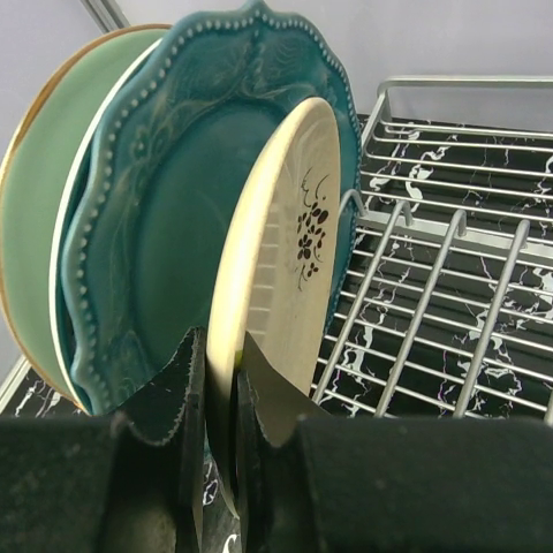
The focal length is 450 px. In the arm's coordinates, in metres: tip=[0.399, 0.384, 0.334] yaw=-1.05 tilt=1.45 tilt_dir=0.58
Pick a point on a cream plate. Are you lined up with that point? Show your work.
Cream plate: at (286, 252)
Where the gripper would land if lowered vertically: (371, 482)
Error right in the image ≈ 0.016 m, after correcting for the viewing angle (in raw pixels, the point is left of the landing spot)
Error up in the image ≈ 0.053 m
Image right, in the arm's axes = (cos(yaw), sin(yaw)) = (cos(-1.05), sin(-1.05)) = (0.498, -0.867)
Image up, in the arm's axes = (-sin(yaw), cos(yaw)) = (0.867, 0.498)
Move = error right · image right + error up · image up = 0.016 · (0.498, -0.867) + 0.053 · (0.867, 0.498) = (0.054, 0.013) m
Target = tip + move = (0.399, 0.384) + (0.054, 0.013) = (0.453, 0.397) m
Length of the move = √(0.054² + 0.013²) = 0.056 m
Lined up (within 0.02 m)? 0.056 ≥ 0.02, so no
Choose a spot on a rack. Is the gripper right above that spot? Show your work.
Rack: at (463, 310)
Where the gripper would land if lowered vertically: (371, 482)
Error right in the image ≈ 0.112 m
Error up in the image ≈ 0.143 m
Image right, in the arm's axes = (cos(yaw), sin(yaw)) = (cos(-1.05), sin(-1.05)) = (0.498, -0.867)
Image up, in the arm's axes = (-sin(yaw), cos(yaw)) = (0.867, 0.498)
Move = error right · image right + error up · image up = 0.112 · (0.498, -0.867) + 0.143 · (0.867, 0.498) = (0.180, -0.026) m
Target = tip + move = (0.399, 0.384) + (0.180, -0.026) = (0.579, 0.358) m
Length of the move = √(0.180² + (-0.026)²) = 0.182 m
Lined up (within 0.02 m)? 0.182 ≥ 0.02, so no
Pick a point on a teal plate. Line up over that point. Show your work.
Teal plate: at (176, 207)
Where the gripper would land if lowered vertically: (371, 482)
Error right in the image ≈ -0.012 m
Error up in the image ≈ 0.052 m
Image right, in the arm's axes = (cos(yaw), sin(yaw)) = (cos(-1.05), sin(-1.05)) = (0.498, -0.867)
Image up, in the arm's axes = (-sin(yaw), cos(yaw)) = (0.867, 0.498)
Move = error right · image right + error up · image up = -0.012 · (0.498, -0.867) + 0.052 · (0.867, 0.498) = (0.039, 0.036) m
Target = tip + move = (0.399, 0.384) + (0.039, 0.036) = (0.438, 0.420) m
Length of the move = √(0.039² + 0.036²) = 0.053 m
Lined up before moving (within 0.02 m)? 0.053 ≥ 0.02, so no
